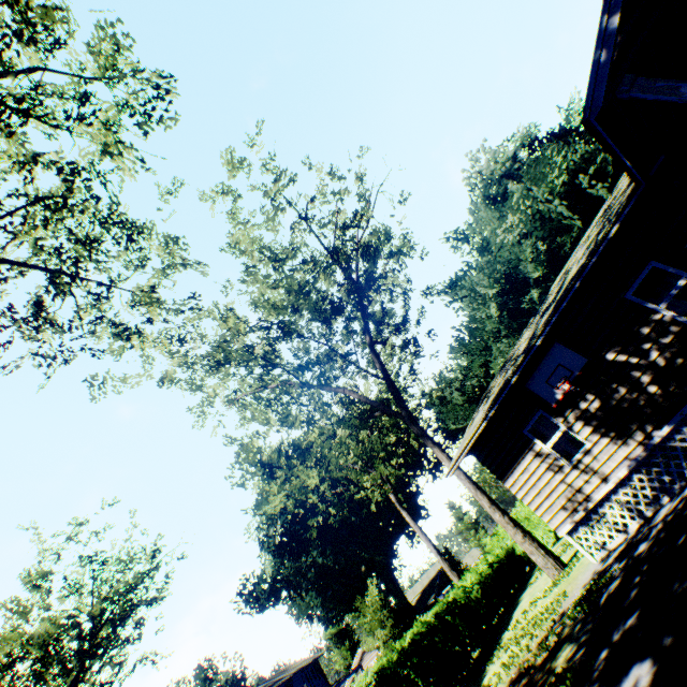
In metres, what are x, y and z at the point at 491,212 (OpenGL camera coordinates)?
(15.50, 13.81, -36.06)

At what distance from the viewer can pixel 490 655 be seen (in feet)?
40.1

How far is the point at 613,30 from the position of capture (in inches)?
185

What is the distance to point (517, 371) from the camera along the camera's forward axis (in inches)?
402

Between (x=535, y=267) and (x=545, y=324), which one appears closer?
(x=545, y=324)

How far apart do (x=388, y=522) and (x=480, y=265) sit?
35.4 meters

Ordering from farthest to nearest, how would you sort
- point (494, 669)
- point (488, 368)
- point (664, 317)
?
point (488, 368), point (494, 669), point (664, 317)

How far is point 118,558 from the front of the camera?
3503 centimetres

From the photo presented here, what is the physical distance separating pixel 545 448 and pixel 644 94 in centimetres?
940

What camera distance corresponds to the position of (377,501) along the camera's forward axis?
46.8 meters

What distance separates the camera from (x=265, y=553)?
4050 cm

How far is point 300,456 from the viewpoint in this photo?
695 inches

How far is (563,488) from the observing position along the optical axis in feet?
35.1

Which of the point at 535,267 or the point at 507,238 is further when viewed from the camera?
the point at 507,238

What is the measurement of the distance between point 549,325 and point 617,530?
23.9 feet

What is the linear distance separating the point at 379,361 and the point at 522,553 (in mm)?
18153

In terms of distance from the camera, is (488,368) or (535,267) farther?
(488,368)

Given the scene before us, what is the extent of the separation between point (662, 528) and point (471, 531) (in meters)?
79.4

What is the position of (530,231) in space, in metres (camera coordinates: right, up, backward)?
(15.36, 9.20, -28.17)

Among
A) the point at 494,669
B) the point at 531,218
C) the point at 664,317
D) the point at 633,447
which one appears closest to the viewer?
the point at 664,317

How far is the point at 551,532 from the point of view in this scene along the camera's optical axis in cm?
2288

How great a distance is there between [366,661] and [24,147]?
67542 millimetres

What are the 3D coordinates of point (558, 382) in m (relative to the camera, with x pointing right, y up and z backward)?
(6.03, -1.10, -9.62)
